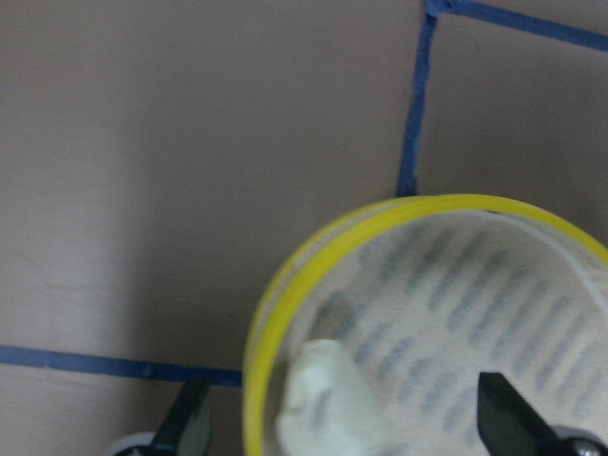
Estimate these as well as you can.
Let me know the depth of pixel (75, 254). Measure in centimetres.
26.6 centimetres, roughly.
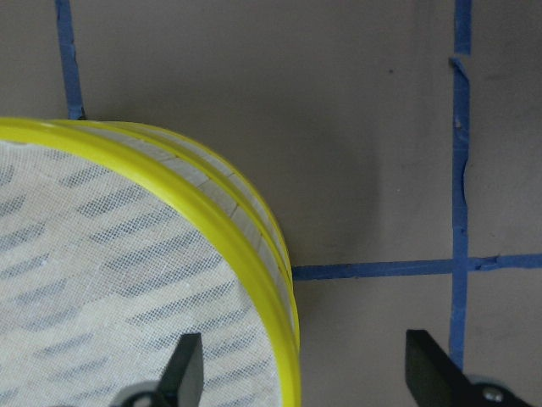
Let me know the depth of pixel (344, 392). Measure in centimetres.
28.1 centimetres, roughly.
